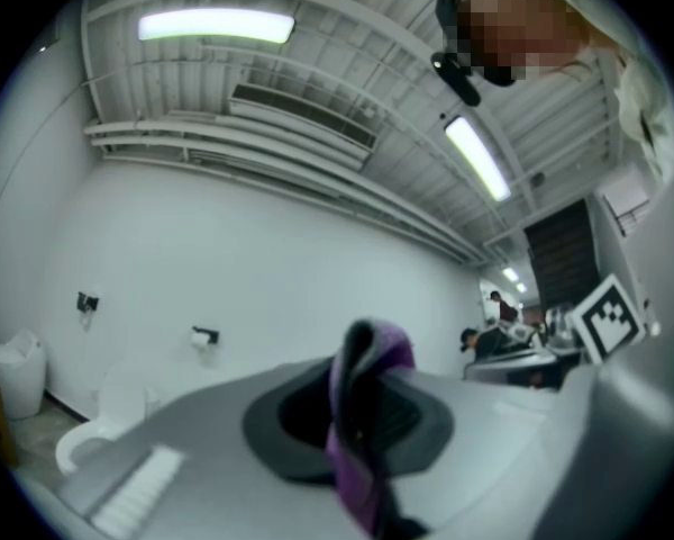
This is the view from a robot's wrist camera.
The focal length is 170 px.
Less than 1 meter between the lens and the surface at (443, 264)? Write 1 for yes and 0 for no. 0
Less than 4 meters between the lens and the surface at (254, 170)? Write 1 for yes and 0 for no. 1
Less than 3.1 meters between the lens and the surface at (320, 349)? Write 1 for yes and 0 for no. 1
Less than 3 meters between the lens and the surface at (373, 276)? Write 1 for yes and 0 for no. 1
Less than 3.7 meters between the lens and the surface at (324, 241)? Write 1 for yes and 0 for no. 1
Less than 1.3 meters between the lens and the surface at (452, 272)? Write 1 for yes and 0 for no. 0
